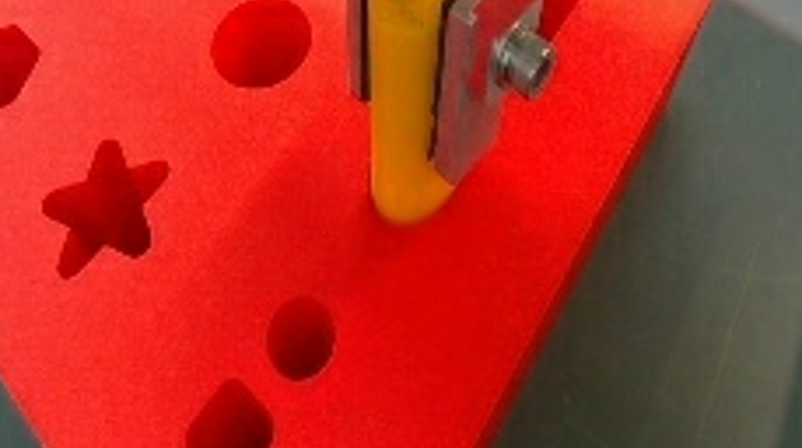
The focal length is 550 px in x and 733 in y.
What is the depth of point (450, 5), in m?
0.116
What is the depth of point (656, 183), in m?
0.223
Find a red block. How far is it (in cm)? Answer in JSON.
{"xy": [271, 397], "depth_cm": 13.7}
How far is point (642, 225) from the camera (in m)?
0.215
